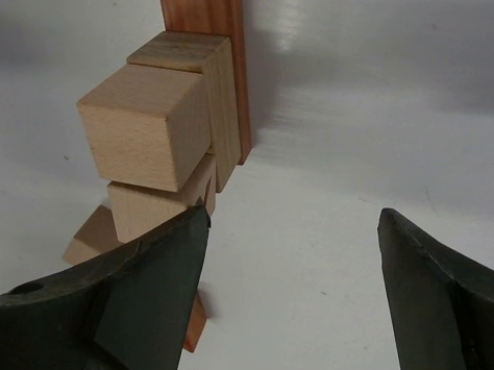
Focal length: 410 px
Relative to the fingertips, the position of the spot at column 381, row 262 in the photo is lower.
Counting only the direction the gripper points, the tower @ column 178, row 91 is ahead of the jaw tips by 0.020 m.
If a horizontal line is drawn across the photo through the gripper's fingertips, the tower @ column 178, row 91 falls above it.
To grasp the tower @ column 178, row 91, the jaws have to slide left.
